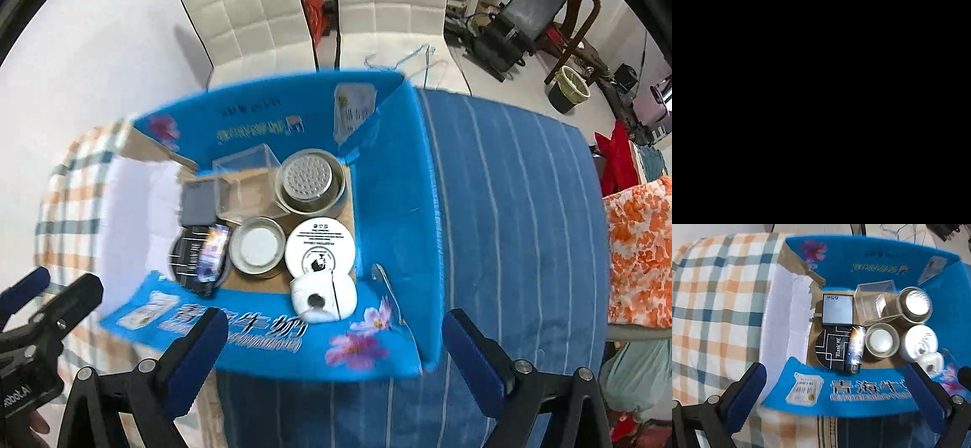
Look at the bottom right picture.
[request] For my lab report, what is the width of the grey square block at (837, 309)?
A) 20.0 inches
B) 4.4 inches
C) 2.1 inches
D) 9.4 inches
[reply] C)
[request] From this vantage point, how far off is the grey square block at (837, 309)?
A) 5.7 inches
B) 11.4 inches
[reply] B)
